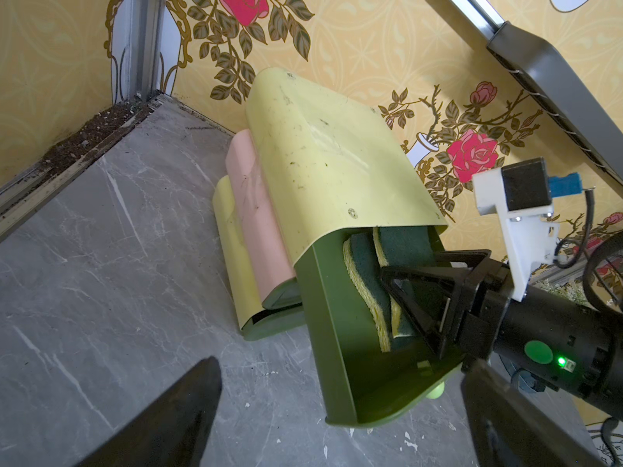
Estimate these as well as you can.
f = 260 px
### camera to the point at [555, 171] distance pls
A: 0.07 m
B: 0.13 m
C: 0.55 m
D: 0.27 m
C

### If I'm looking through this camera, how far away is the point at [583, 330]?
A: 0.16 m
B: 0.33 m
C: 0.69 m
D: 1.41 m
A

### Give me the range from the camera to the point at [203, 199].
A: 0.28 m
B: 0.66 m
C: 0.18 m
D: 0.43 m
D

### distance camera the point at [400, 215]
A: 0.11 m
B: 0.05 m
C: 0.24 m
C

### In terms of distance to the camera, which is greater: the point at [362, 443] or the point at [125, 362]?
A: the point at [125, 362]
B: the point at [362, 443]
B

### What is the direct line distance between the point at [400, 215] and the point at [555, 171]?
A: 1.27 m
B: 0.59 m
B

